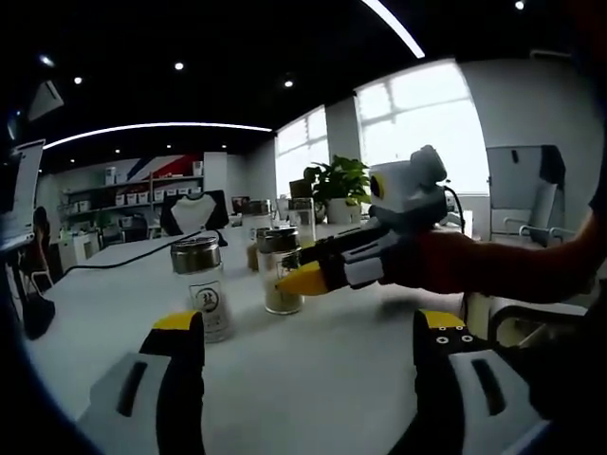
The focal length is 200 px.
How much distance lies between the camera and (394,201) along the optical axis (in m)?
0.166

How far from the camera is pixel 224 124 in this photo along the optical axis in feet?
10.548

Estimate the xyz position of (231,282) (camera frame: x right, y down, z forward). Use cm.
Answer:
(-12.0, 8.6, 27.9)

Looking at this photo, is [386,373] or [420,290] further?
[420,290]

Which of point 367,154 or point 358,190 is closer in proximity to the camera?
point 358,190

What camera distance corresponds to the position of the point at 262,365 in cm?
11.5

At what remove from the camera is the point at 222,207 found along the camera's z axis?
116.4cm

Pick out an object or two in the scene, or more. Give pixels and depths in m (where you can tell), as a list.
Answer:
- steel-lidded glass seasoning bottle [280,268]
- white table [312,379]: 0.102 m

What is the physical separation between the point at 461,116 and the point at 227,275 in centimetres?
258.6

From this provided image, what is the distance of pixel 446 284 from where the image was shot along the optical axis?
154mm

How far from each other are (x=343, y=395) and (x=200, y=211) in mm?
1275

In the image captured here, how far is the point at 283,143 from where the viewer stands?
13.522 feet

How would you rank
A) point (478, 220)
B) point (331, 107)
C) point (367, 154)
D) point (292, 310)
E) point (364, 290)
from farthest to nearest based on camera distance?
1. point (331, 107)
2. point (367, 154)
3. point (478, 220)
4. point (364, 290)
5. point (292, 310)

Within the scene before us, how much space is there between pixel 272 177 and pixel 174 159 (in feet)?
8.876

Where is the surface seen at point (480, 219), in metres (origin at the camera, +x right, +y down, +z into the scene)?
(1.857, -0.080, 1.587)

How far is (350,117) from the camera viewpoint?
2.675 metres

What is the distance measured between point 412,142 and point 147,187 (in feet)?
17.691

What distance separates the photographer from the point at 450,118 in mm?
1630
